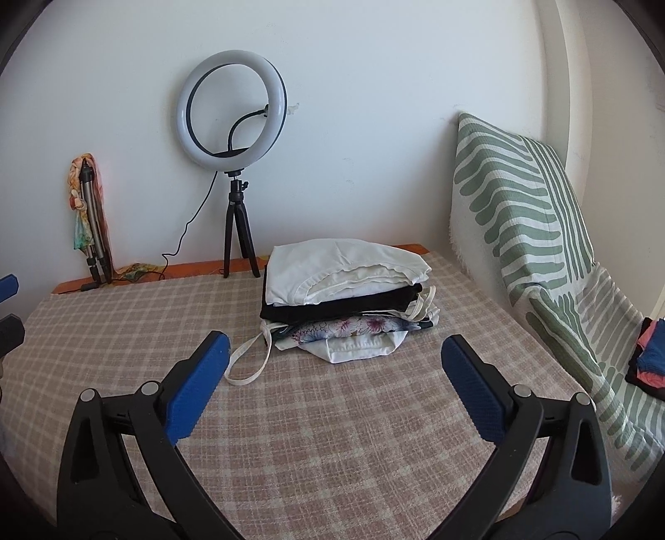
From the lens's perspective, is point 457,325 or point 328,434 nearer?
point 328,434

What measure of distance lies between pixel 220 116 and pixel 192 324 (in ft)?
1.406

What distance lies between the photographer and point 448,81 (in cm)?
52.6

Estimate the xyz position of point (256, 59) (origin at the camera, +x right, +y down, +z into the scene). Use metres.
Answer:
(-0.137, -0.358, 0.332)

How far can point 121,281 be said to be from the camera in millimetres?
484

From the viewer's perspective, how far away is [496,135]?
0.553 m

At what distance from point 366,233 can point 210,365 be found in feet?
2.064

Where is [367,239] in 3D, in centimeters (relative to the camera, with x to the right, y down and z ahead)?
(9.1, -6.2, 69.6)

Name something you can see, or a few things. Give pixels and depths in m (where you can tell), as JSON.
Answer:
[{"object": "ring light", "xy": [231, 112]}, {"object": "white garment", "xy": [333, 266], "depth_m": 0.423}, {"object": "checked bench", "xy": [333, 436], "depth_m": 0.238}]

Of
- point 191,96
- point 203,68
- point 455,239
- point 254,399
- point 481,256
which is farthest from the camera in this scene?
point 455,239

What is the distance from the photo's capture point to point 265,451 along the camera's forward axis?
21.4 cm

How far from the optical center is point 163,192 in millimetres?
488

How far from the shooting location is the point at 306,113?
1.646ft

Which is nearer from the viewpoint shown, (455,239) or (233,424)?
(233,424)

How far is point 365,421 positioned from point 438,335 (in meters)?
0.200

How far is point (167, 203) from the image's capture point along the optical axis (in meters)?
0.503

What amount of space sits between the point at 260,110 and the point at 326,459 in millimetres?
571

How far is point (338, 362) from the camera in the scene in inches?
13.21
